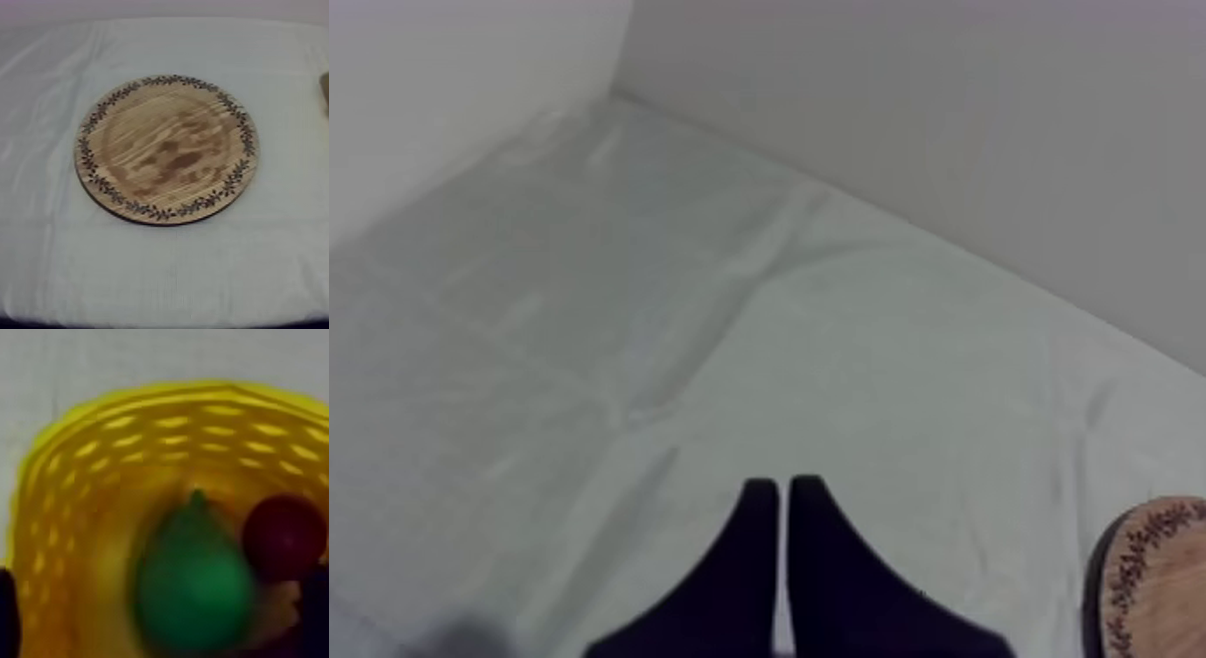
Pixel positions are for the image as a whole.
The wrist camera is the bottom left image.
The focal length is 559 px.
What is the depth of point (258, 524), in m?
0.294
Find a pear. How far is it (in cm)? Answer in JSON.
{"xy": [187, 610], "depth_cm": 26.9}
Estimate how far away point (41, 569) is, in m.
0.233
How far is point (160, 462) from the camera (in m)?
0.303
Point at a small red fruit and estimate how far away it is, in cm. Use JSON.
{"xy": [283, 535], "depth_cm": 28.8}
